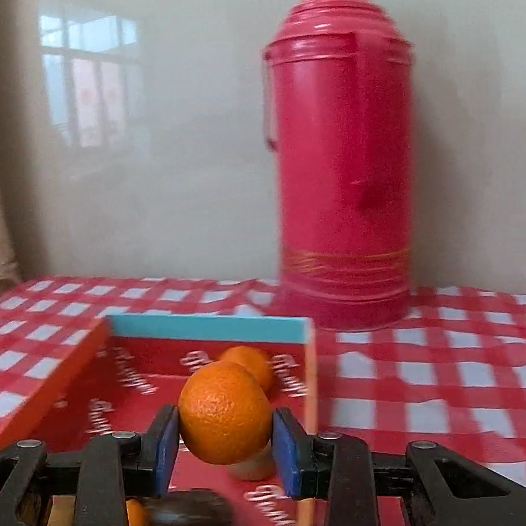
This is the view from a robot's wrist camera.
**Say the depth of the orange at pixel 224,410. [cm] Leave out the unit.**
13.3

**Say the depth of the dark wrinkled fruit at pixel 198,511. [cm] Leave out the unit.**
19.0

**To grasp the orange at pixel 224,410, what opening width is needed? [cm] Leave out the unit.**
3.0

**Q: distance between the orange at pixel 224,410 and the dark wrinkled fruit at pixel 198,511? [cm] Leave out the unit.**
8.7

